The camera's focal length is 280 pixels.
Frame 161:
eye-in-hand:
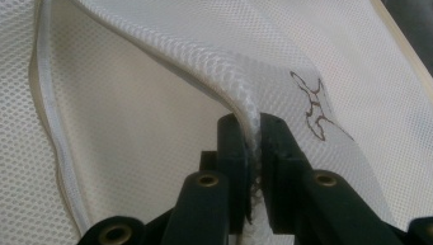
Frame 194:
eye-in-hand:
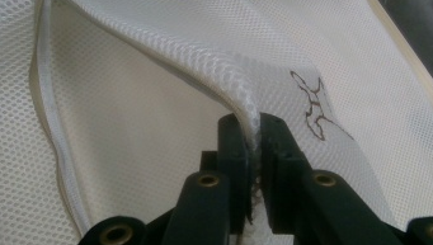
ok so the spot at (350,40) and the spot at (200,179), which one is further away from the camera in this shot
spot at (350,40)
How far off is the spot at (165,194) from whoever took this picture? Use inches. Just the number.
8.5
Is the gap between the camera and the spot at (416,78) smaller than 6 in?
no
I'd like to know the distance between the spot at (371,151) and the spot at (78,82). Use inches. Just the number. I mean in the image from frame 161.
11.4
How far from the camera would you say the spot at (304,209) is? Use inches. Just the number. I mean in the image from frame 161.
2.6
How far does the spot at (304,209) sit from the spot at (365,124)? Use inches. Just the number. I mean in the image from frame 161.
10.6
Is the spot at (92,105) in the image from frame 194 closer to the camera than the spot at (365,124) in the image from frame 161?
yes
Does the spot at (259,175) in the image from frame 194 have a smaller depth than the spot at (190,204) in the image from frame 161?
no
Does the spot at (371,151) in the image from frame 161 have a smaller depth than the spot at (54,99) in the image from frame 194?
no
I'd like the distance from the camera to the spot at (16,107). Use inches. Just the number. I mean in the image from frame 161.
8.1
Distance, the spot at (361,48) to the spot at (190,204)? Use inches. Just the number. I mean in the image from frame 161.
13.7
